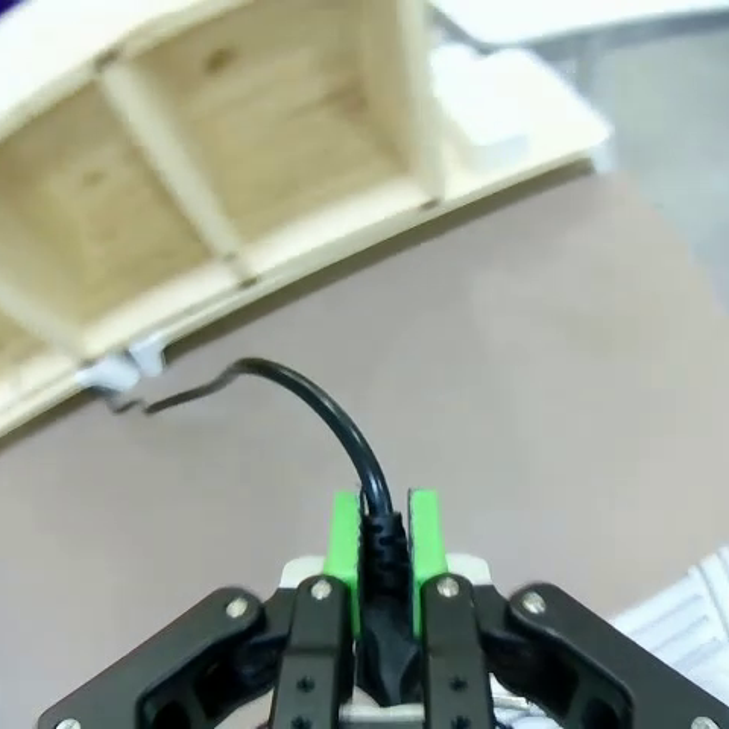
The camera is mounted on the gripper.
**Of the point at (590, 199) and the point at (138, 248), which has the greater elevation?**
The point at (138, 248).

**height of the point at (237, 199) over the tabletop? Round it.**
7 cm.

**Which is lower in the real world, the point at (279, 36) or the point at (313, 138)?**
The point at (313, 138).

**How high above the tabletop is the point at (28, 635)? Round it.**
0 cm.

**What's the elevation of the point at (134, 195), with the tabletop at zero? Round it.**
8 cm.

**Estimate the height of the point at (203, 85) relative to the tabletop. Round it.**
17 cm.

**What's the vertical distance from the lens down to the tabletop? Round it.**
47 cm.

